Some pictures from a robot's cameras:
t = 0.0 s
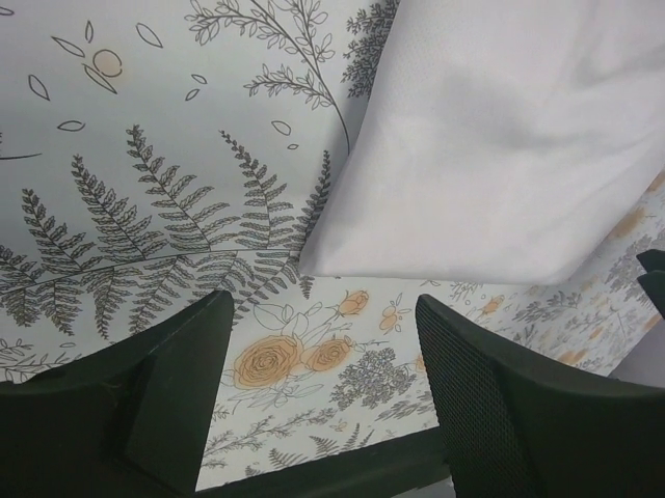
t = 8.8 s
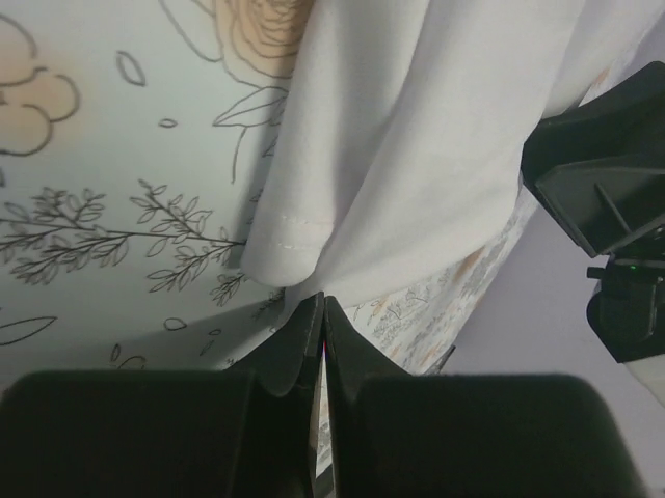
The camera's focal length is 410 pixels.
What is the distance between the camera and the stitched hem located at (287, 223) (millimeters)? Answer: Around 104 millimeters
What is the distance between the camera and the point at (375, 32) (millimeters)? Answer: Around 86 millimeters
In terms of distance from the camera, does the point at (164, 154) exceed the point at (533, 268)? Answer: No
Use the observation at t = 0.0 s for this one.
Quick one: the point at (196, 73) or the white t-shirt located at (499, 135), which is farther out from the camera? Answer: The white t-shirt located at (499, 135)
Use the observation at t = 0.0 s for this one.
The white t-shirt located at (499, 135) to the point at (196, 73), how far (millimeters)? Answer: Around 132 millimeters
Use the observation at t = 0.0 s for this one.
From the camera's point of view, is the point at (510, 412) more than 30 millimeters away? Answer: Yes
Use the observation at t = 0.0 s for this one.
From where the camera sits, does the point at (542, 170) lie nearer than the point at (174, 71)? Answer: No
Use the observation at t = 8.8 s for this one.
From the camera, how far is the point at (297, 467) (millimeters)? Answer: Around 67 millimeters
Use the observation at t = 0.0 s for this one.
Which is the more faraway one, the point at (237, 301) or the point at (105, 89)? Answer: The point at (237, 301)
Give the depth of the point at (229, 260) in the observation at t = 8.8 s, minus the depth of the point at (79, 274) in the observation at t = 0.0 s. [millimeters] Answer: -41 millimeters
